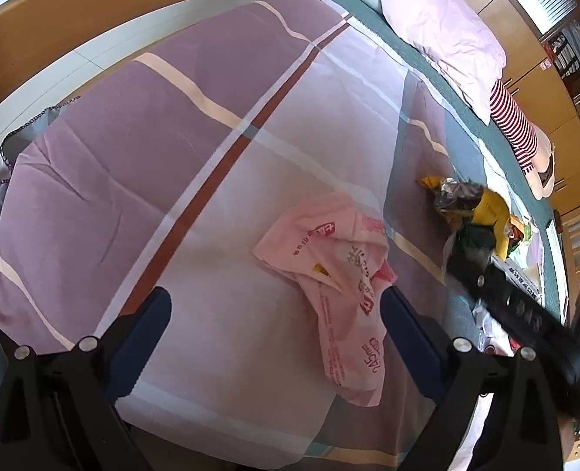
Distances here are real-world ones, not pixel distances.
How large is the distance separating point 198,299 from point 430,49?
0.792 metres

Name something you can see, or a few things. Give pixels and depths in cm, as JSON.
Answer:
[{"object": "pink bag", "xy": [342, 284], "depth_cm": 18.5}]

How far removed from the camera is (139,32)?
15.9cm

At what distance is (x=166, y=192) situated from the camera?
0.520ft

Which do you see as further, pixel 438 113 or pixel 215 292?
pixel 438 113

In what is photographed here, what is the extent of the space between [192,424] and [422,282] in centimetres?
24.0

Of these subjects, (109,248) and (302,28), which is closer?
(109,248)

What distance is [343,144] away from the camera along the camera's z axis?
9.89 inches

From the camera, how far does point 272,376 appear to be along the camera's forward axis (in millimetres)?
158

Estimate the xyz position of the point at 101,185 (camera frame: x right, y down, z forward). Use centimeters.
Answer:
(-11.7, -2.9, 13.4)

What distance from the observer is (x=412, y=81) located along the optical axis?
16.47 inches

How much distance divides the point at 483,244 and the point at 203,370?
222 mm

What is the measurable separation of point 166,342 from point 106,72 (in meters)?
0.204

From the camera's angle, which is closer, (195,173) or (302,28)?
(195,173)

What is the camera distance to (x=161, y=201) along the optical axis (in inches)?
6.11

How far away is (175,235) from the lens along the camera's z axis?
15.5 centimetres

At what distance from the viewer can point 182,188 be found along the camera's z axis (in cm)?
16.5

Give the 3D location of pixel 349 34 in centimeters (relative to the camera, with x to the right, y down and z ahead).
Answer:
(11.4, -35.7, 37.3)
